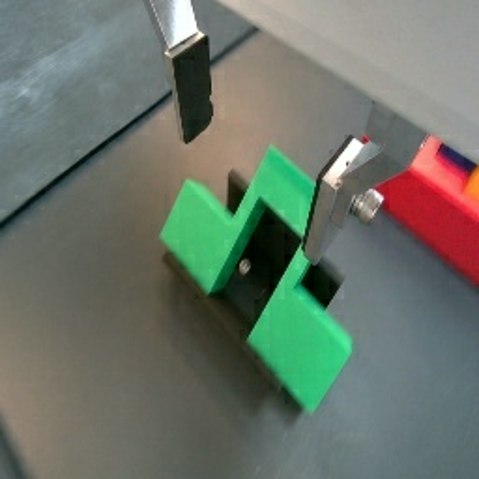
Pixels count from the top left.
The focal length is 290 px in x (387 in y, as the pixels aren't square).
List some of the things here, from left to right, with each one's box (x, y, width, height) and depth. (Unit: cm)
1. green plastic block: [161, 148, 191, 264]; 20.8 cm
2. red plastic box: [380, 137, 99, 149]; 27.9 cm

